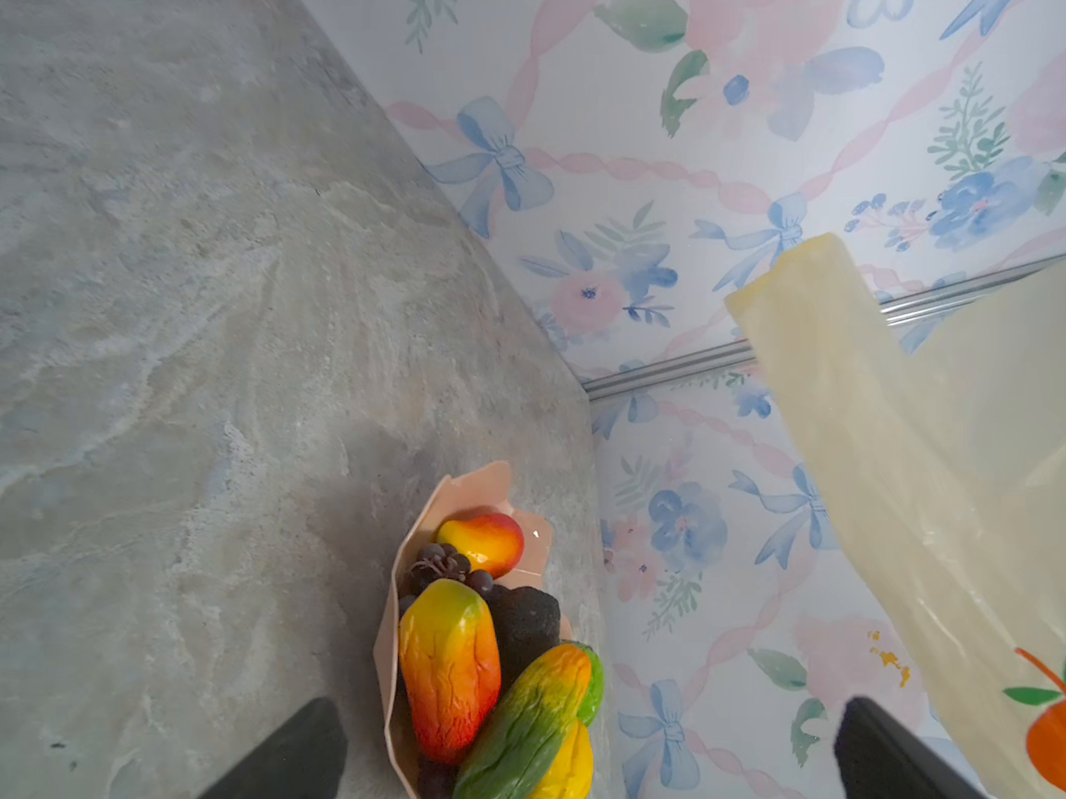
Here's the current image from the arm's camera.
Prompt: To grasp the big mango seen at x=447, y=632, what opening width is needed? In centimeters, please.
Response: 5.0 cm

